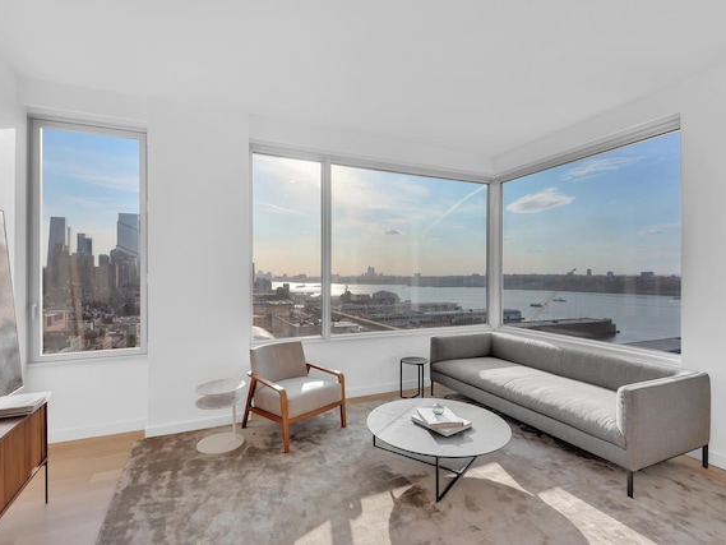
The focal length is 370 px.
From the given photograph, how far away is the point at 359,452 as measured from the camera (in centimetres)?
299

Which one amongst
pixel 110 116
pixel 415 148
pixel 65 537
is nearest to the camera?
pixel 65 537

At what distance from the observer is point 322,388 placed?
3316mm

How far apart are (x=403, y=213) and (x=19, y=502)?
4.24 m

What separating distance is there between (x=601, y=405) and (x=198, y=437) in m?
3.28

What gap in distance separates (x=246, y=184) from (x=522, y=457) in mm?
3402

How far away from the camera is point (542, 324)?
4.61 meters

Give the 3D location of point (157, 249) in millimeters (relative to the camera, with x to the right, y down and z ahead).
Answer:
(-1847, -206, 3357)

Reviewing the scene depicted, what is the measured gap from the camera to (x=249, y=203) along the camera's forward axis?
12.4 ft

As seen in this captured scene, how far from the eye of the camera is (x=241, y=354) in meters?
3.68

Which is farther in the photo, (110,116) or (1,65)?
(110,116)

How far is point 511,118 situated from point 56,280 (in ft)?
15.1

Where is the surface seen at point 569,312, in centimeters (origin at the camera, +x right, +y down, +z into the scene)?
(236, 45, 429)

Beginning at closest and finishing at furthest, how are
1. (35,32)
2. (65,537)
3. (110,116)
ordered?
(65,537), (35,32), (110,116)

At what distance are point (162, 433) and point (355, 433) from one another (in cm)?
172

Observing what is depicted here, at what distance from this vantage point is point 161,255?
3368 millimetres

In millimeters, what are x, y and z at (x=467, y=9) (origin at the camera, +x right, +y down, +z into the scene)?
(632, -1591, 2273)

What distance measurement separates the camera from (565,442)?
3.05 meters

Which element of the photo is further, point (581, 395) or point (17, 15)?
point (581, 395)

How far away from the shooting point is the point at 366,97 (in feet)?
11.2

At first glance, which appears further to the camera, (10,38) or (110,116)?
(110,116)

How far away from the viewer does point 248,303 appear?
12.3 feet

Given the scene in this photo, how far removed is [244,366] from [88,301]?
1.52m
